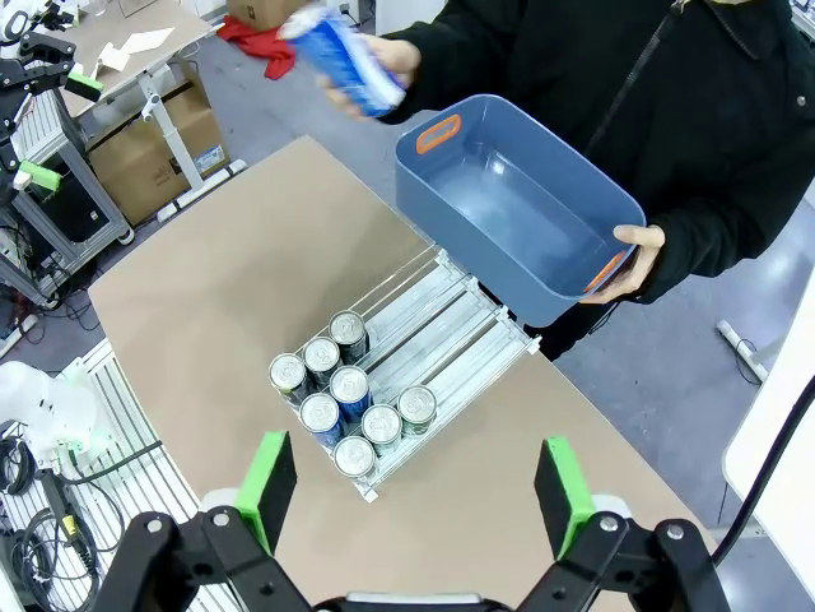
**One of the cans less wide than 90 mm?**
Yes.

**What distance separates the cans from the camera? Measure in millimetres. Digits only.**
588

